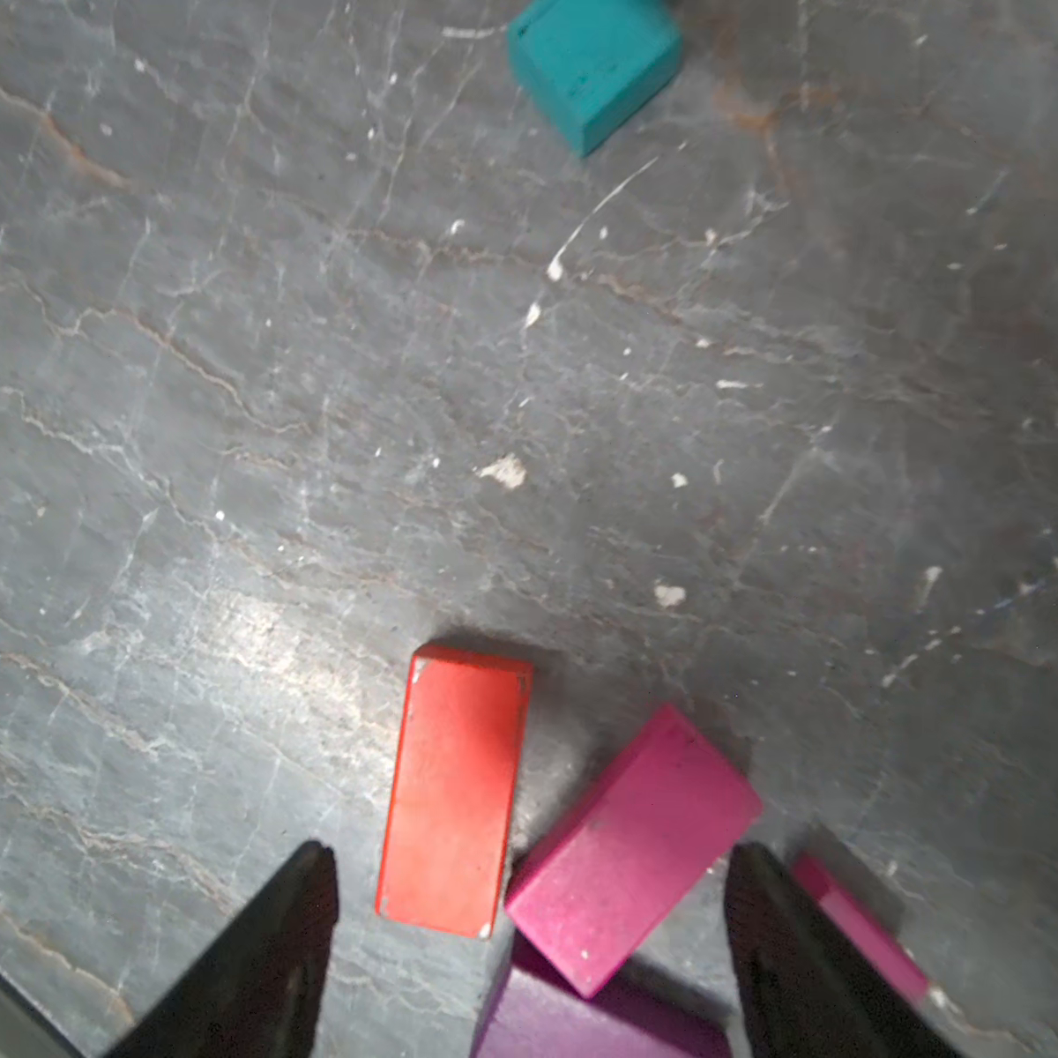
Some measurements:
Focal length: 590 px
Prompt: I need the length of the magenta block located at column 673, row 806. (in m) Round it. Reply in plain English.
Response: Tip to tip, the magenta block located at column 673, row 806 measures about 0.06 meters.

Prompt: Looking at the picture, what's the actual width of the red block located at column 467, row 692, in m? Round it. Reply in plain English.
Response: For the red block located at column 467, row 692, the width is 0.03 meters.

